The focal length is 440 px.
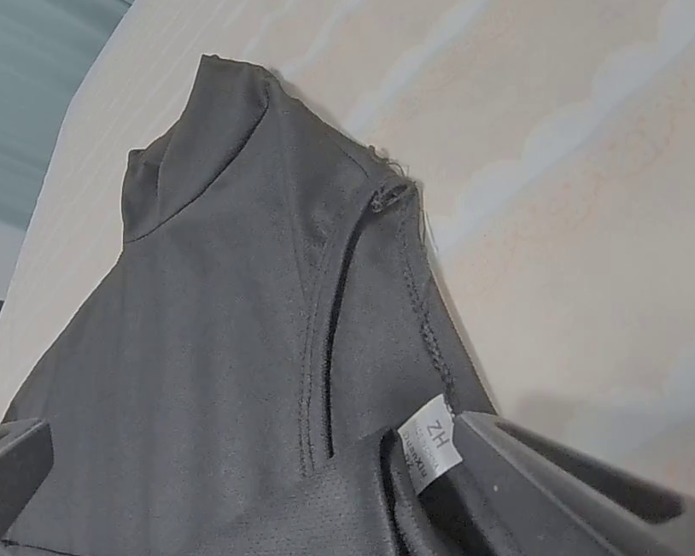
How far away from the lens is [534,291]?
127 mm

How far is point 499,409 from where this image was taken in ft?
0.408

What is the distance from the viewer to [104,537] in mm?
225

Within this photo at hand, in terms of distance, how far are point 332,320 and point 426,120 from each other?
8.5cm

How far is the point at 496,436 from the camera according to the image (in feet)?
0.304

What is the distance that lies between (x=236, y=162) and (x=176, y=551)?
0.210 metres

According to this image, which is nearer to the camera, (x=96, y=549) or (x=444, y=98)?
(x=444, y=98)

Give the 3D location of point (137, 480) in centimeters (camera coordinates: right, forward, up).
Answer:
(-11.1, 22.1, -11.7)

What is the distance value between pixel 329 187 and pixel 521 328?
3.60 inches

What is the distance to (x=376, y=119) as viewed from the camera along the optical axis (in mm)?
187

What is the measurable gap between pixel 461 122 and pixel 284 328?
0.348ft

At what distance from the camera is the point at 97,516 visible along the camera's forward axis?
0.786 ft

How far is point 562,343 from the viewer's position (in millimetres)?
118

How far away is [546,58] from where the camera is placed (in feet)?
0.456

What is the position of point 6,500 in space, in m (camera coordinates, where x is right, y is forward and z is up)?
(-0.062, 0.066, -0.046)

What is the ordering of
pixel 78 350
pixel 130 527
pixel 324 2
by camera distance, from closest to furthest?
pixel 130 527 → pixel 324 2 → pixel 78 350

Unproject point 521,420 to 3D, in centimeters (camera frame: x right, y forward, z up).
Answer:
(4.8, 12.0, -3.9)

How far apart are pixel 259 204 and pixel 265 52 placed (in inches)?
5.10

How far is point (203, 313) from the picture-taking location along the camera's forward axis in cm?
22.7

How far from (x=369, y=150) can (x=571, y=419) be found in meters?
0.120

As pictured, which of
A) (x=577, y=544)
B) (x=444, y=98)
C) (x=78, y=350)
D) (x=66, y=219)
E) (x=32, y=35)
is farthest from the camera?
(x=32, y=35)

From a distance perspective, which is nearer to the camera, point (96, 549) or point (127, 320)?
point (96, 549)

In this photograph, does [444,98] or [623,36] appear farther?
[444,98]
